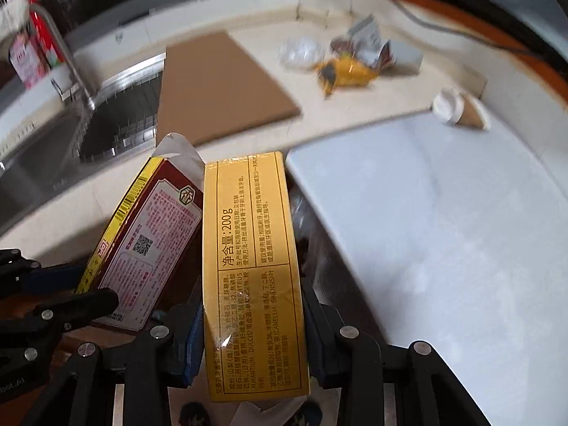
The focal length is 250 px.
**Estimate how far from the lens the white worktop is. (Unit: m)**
0.16 m

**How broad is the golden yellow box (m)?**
0.04 m

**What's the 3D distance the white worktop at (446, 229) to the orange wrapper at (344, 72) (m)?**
0.22 m

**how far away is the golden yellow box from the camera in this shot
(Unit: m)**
0.10 m

